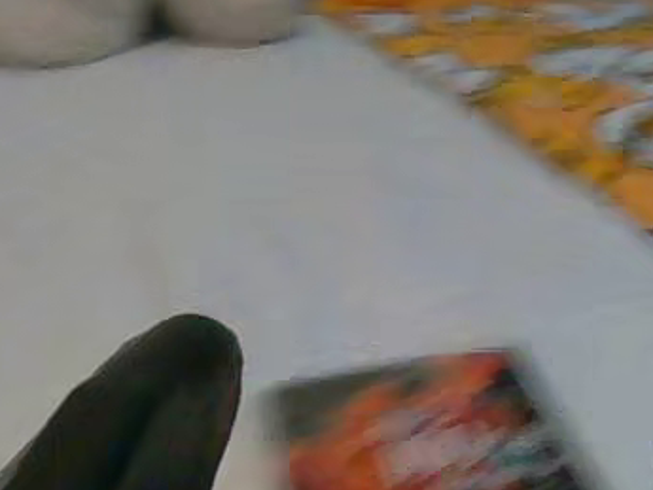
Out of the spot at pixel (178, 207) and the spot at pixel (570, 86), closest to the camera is the spot at pixel (178, 207).
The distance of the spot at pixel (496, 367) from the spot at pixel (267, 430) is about 5.2 inches.
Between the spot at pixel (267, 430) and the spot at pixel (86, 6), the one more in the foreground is the spot at pixel (267, 430).
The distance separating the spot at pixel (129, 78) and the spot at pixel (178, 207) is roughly 15.1 inches.
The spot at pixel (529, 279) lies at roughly 20.6 inches from the camera.
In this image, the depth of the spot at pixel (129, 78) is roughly 38.2 inches.
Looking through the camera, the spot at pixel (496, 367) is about 16.8 inches away.
